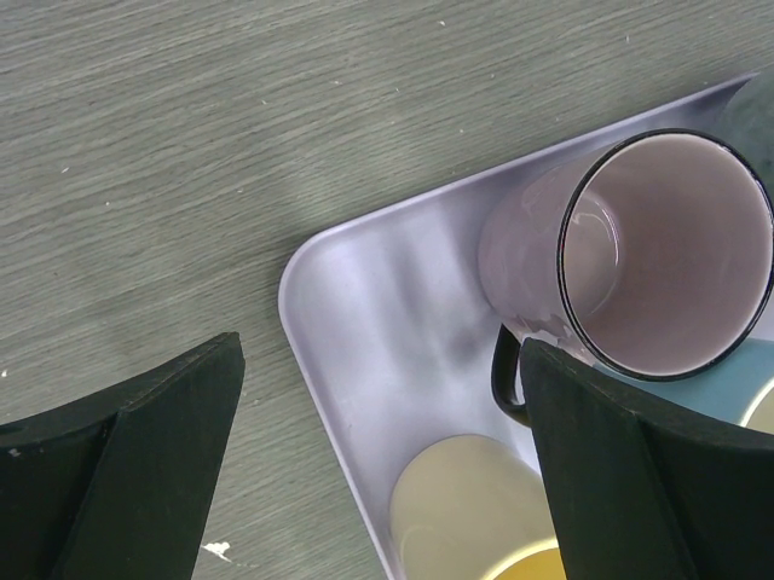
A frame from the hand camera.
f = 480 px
The lateral correction needed for the yellow cup at column 468, row 508 is to the right.
The forward distance from the fingertips along the gripper's pointing direction to the tray at column 391, row 323 is 2.2 in.
